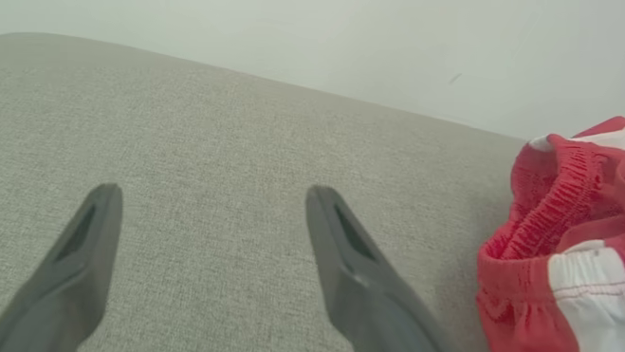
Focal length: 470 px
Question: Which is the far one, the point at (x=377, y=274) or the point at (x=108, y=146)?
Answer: The point at (x=108, y=146)

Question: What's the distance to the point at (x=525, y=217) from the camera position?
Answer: 29.0 cm

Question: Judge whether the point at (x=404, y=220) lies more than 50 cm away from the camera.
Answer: No

